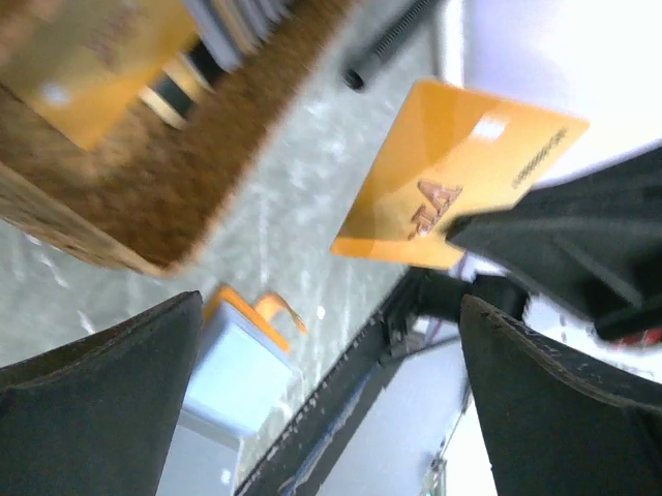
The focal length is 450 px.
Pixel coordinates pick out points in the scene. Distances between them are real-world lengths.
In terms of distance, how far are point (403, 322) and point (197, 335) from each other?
0.45 metres

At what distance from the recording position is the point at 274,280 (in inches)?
13.89

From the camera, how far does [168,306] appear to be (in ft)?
0.42

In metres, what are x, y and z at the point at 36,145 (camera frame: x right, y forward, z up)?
(-0.128, 0.197, 0.045)

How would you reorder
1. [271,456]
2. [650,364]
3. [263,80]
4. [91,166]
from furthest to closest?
[650,364]
[271,456]
[263,80]
[91,166]

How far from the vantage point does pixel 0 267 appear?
0.637 feet

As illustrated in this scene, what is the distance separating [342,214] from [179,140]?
0.637 ft

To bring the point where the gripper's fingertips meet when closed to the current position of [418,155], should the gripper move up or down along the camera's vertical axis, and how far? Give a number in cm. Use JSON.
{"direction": "up", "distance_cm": 4.5}

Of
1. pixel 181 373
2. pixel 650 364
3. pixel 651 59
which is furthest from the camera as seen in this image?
pixel 651 59

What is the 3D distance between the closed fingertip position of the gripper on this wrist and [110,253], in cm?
9.0

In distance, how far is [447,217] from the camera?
147 mm

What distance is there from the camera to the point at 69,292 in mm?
221

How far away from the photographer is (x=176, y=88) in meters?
0.24

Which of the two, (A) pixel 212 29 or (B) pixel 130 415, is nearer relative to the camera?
(B) pixel 130 415

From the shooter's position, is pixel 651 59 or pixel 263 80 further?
pixel 651 59

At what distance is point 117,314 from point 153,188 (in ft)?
0.23

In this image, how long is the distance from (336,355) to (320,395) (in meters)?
0.04

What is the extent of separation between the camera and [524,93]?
2.201 ft

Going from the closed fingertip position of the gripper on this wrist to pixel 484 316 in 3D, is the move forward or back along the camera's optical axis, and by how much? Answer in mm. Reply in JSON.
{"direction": "back", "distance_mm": 29}

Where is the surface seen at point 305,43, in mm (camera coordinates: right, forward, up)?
(-14, 258, 118)

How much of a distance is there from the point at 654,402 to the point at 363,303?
429 millimetres

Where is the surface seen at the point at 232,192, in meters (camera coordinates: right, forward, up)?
(-0.047, 0.214, 0.026)

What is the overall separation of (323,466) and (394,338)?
0.17 metres

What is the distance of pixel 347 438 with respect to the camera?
509 mm

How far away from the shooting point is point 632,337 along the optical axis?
171mm

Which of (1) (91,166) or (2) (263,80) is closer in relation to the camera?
(1) (91,166)

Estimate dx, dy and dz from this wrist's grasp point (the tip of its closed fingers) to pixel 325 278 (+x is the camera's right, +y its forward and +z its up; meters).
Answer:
(-0.004, 0.265, -0.010)
